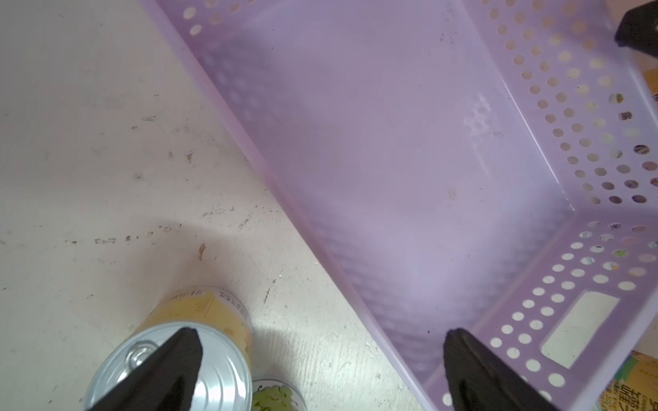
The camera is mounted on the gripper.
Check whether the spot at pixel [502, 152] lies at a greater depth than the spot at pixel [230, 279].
yes

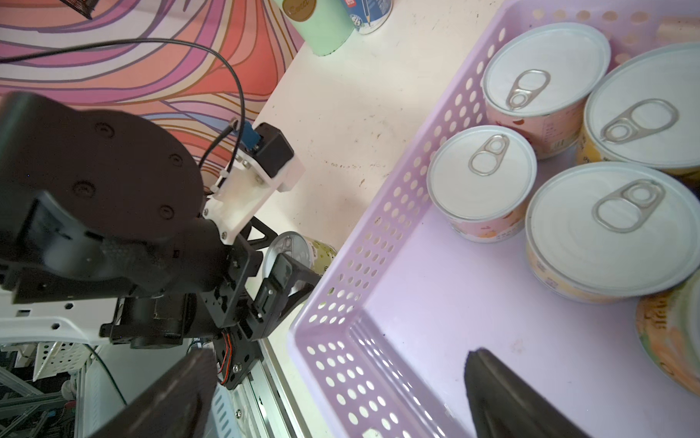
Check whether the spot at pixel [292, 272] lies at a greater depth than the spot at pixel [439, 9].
no

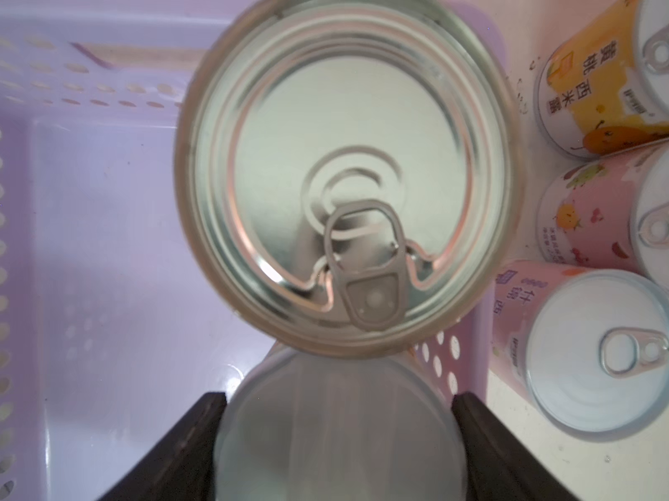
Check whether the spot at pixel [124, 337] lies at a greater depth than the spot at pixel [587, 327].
yes

